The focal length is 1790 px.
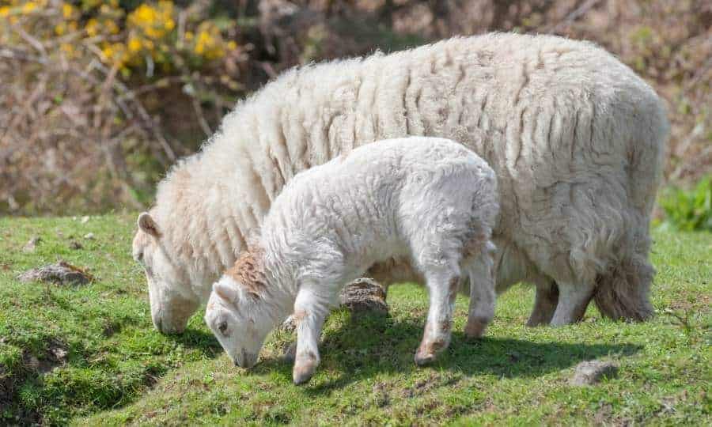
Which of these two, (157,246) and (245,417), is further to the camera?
(157,246)

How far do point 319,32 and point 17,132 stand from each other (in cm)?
682

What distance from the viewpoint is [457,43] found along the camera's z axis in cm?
1241

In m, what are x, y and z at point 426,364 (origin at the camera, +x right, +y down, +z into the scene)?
(0.39, 0.84, 9.97)

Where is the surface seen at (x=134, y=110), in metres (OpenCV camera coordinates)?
(-3.40, -1.58, 27.47)

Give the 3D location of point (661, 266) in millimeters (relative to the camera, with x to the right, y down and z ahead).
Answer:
(2724, 469, 15977)

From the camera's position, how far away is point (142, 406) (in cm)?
1054

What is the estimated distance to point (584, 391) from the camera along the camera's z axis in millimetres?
8969

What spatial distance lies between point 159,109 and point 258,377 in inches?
724

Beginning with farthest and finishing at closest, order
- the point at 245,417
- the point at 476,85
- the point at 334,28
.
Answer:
the point at 334,28 > the point at 476,85 > the point at 245,417

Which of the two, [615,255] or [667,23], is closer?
[615,255]

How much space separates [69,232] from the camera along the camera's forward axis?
1666 cm

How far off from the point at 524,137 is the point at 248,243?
1.88 metres

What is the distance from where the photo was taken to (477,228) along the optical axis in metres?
9.88

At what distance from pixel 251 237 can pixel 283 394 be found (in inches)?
49.1

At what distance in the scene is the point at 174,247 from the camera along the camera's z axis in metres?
12.4

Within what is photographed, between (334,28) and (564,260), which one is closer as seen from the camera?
(564,260)

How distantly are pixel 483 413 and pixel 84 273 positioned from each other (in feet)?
18.6

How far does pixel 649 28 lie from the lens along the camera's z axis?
2806 cm

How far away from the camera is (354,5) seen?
32.9m

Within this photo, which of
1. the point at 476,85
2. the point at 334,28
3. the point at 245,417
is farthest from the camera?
the point at 334,28

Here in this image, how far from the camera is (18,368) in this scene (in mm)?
10805

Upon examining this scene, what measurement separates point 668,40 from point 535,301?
15711mm
